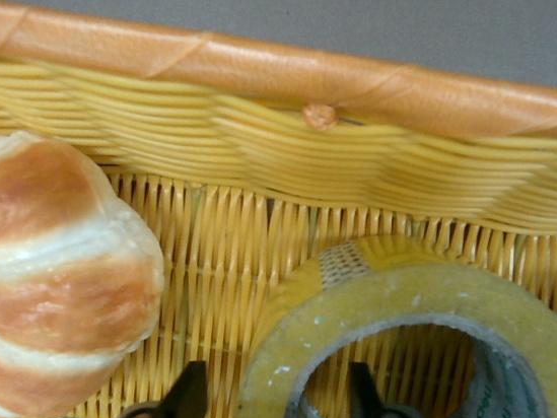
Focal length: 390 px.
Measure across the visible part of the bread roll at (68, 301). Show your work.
Real size ~ 8.8 cm
Edge pixels: (68, 145), (68, 411)
Size in pixels = 411 - 145 = 266 px
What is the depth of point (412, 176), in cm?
12.2
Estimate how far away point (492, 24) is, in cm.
14.5
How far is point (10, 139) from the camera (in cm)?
11.8
